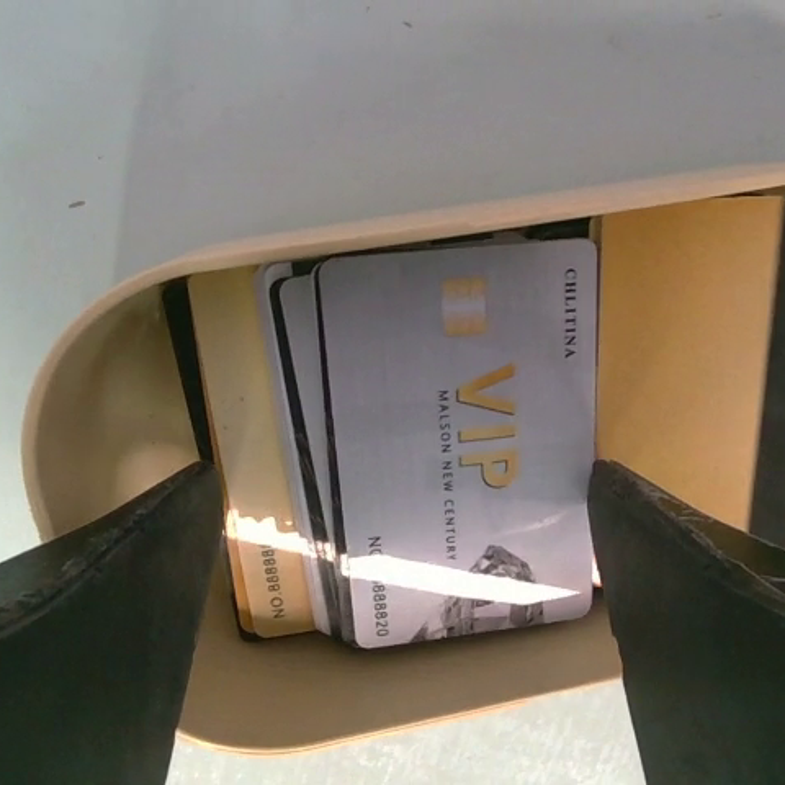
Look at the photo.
pointing line of jaws within 0.78 inches of the silvery credit card at (457, 326)
(yes/no) no
Can you tell me the distance from the gripper's fingers to the beige tray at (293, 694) (inches)? 2.1 inches
